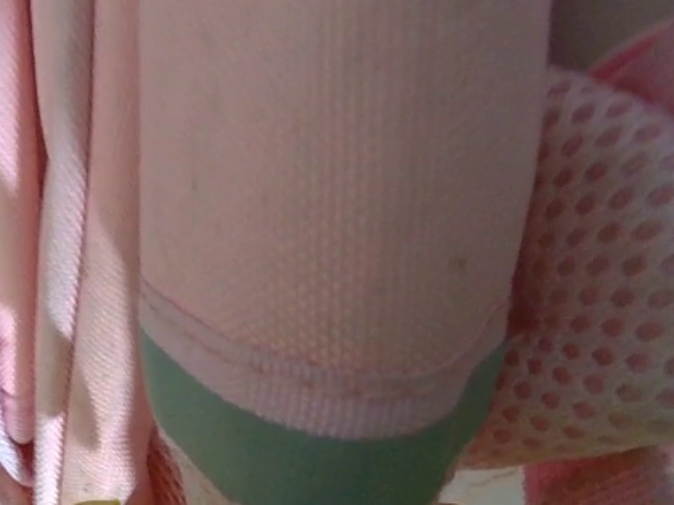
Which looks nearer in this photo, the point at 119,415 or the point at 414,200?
the point at 414,200

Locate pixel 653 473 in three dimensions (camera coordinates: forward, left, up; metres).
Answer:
(0.083, -0.040, -0.028)

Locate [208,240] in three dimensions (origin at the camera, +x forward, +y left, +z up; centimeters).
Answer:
(6.7, 1.4, 0.1)

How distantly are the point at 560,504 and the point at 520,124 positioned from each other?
2.23 inches

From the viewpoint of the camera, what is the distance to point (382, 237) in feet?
0.200

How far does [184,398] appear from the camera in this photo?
7.2 centimetres

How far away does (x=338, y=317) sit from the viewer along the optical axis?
0.063 metres

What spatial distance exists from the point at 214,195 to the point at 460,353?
0.101ft

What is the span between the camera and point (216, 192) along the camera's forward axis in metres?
0.065

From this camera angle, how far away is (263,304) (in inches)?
2.52

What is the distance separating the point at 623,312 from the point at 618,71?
28mm

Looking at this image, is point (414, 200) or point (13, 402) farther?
point (13, 402)

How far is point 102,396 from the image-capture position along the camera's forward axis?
0.105 m

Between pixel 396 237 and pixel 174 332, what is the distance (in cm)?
2.8

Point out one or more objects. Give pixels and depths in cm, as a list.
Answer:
- padded pink strap (317, 404): 6.5 cm

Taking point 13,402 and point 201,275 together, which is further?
point 13,402

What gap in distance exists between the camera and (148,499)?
0.366ft

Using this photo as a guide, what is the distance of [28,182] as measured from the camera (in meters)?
0.112
